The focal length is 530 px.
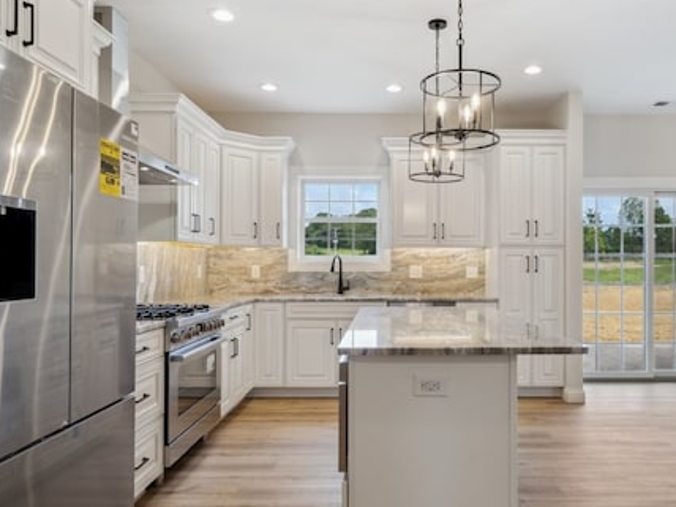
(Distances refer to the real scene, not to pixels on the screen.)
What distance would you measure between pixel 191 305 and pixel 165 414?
3.14 ft

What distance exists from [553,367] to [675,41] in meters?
2.80

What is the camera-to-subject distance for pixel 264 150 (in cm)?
524

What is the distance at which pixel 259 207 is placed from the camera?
523cm

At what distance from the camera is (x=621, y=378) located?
5.23 metres

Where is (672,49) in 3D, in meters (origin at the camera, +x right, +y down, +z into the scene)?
(2.40, -1.46, 3.60)

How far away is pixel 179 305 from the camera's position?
381 cm

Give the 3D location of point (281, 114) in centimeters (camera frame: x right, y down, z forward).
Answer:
(-55, -142, 552)

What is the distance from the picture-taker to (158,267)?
4.39 m

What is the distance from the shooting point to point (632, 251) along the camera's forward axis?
17.2ft

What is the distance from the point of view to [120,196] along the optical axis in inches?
83.6

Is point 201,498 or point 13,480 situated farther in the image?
point 201,498

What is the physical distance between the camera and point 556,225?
4.69 metres

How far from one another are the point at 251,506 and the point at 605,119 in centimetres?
487

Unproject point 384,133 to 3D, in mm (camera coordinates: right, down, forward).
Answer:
(490, -1229, 5433)

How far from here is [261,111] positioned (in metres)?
5.49

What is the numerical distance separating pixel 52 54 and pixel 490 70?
3.16 m

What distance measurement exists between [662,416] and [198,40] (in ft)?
14.9

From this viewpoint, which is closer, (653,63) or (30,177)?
(30,177)

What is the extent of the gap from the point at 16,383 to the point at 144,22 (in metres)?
2.71

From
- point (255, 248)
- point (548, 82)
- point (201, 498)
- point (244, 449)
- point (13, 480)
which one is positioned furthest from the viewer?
point (255, 248)

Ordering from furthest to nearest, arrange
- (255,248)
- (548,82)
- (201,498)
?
(255,248), (548,82), (201,498)

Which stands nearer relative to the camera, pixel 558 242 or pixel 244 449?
pixel 244 449
